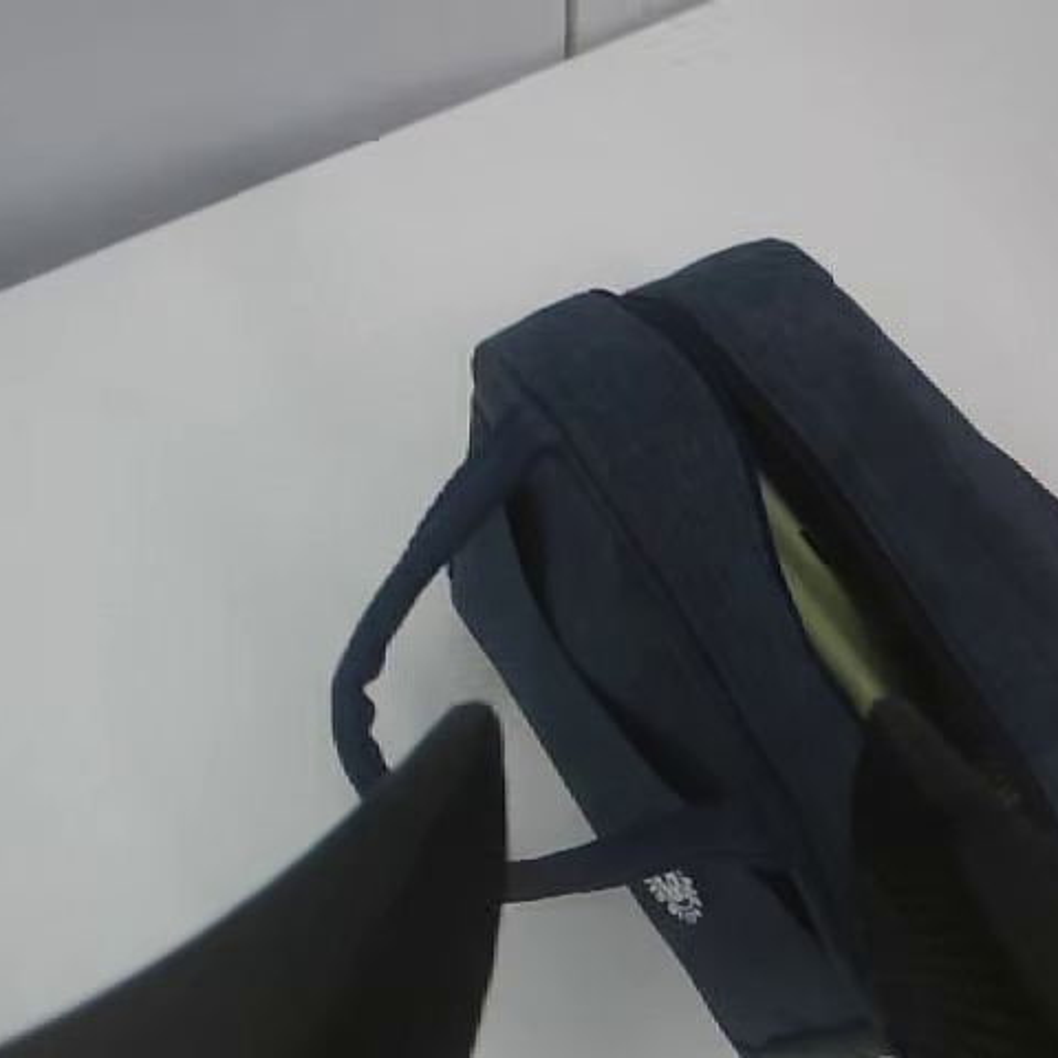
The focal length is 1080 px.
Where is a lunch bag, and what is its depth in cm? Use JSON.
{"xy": [721, 530], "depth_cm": 26.9}
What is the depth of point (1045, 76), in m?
0.624
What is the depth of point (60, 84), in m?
0.458
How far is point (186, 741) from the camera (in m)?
0.414
